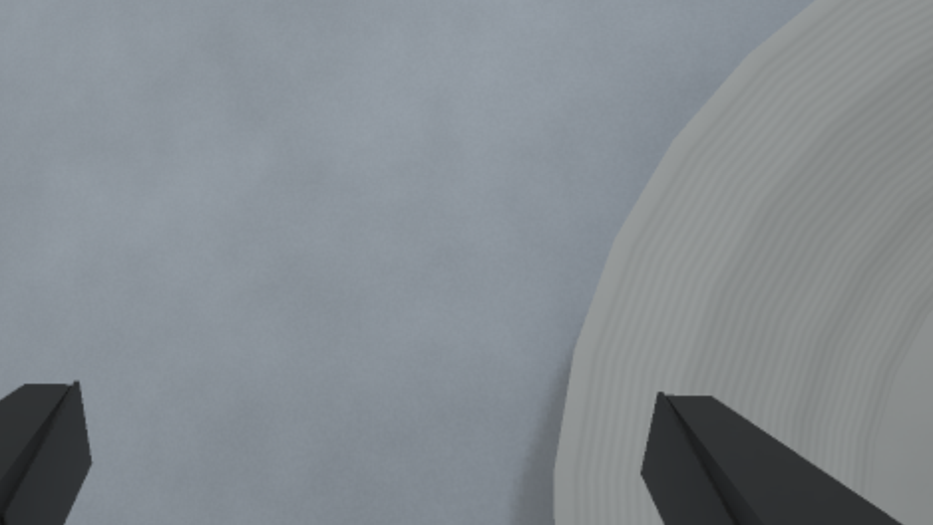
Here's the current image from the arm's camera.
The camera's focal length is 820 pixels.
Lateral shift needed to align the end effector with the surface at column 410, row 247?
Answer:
right by 10 mm
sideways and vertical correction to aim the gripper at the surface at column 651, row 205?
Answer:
right by 55 mm / up by 16 mm
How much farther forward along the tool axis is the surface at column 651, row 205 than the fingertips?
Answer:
approximately 51 mm
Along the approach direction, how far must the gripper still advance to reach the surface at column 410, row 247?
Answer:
approximately 73 mm
